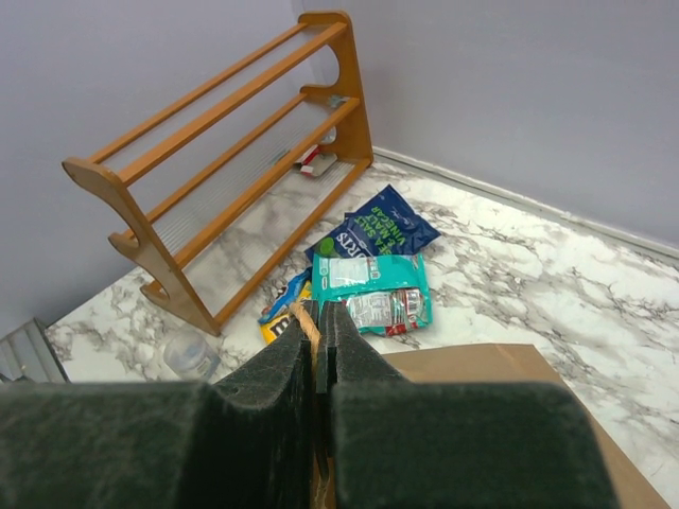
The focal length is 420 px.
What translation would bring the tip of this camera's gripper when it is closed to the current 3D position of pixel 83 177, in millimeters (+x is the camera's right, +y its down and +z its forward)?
(-292, -110, 330)

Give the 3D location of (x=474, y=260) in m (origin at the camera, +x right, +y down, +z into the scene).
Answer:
(0.209, 0.006, 0.654)

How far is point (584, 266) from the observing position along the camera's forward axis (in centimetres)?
60.5

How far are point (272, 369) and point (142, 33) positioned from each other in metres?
0.788

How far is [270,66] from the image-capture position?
660 mm

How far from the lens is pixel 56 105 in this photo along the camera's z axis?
650mm

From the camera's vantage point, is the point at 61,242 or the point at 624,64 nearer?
the point at 624,64

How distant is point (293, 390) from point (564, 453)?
4.9 centimetres

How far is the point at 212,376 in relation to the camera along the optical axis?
0.596m

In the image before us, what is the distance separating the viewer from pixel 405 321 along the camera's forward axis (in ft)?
1.898

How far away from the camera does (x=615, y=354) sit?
50.3 cm

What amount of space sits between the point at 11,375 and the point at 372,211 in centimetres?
65.2

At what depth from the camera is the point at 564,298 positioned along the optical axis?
0.573 metres

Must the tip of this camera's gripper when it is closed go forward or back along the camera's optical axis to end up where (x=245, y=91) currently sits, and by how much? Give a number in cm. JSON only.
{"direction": "forward", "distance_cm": 41.1}

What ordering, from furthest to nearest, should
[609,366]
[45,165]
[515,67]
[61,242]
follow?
[61,242] > [45,165] > [515,67] > [609,366]

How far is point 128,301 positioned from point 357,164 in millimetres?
522

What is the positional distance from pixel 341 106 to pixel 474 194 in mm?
299

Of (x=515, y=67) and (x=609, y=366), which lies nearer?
(x=609, y=366)

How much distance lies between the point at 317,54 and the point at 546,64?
509 millimetres

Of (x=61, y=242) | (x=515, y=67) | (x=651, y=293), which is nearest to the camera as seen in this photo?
(x=651, y=293)

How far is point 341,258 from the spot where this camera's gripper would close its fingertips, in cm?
51.5

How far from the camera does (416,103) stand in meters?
0.789

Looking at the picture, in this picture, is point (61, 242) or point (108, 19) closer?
point (108, 19)

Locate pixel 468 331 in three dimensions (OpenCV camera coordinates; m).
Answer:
(0.173, 0.102, 0.568)

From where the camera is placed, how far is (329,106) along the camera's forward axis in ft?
2.697

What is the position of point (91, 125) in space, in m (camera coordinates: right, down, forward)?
(-0.420, -0.220, 0.695)

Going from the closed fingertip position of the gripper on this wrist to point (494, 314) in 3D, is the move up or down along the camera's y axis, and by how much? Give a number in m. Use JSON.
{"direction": "down", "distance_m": 0.062}
